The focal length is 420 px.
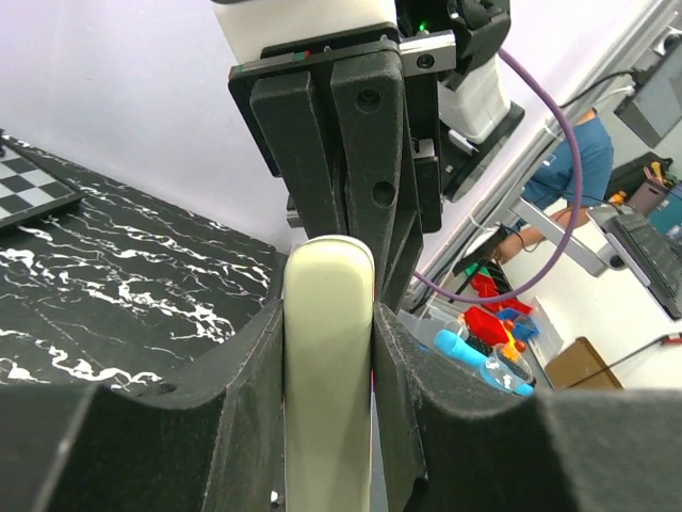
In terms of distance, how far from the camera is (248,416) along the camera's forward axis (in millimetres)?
84

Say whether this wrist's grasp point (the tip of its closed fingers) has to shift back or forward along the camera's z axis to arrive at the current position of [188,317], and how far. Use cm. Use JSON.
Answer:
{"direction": "forward", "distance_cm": 47.4}

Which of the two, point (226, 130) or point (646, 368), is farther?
point (646, 368)

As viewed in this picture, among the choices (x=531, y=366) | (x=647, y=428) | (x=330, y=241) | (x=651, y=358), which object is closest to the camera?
(x=647, y=428)

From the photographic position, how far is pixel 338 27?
14.0 cm

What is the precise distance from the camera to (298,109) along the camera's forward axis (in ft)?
0.451

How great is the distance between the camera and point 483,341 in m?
0.907

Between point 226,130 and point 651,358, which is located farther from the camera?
point 651,358

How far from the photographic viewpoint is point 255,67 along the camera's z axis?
14.4 centimetres

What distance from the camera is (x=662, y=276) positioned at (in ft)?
1.700

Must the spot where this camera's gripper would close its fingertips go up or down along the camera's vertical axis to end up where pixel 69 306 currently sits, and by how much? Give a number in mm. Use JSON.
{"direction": "down", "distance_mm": 44}

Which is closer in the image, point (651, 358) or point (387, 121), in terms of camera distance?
point (387, 121)

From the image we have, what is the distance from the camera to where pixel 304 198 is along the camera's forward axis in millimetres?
156

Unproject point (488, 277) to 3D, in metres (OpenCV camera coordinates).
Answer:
(1.210, 0.143, 3.245)

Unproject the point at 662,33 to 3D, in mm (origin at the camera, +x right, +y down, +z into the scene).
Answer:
(482, -330, 605)

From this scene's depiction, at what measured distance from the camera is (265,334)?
111mm

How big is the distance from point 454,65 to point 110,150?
797mm

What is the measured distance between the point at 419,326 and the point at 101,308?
559 millimetres

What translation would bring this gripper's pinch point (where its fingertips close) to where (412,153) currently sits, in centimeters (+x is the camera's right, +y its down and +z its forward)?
(3.5, -6.3, 2.6)

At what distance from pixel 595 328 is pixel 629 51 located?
2337 millimetres

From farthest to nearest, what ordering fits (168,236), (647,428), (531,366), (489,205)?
(531,366) > (489,205) > (168,236) > (647,428)

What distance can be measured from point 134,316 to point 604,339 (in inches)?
105.15

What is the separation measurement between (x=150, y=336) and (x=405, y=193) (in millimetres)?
497

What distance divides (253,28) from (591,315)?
296.2cm

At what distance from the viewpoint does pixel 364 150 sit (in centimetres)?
14.4

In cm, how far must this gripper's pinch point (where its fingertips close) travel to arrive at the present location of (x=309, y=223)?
3.4

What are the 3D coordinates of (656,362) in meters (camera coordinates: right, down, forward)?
(1.675, 0.531, 2.132)
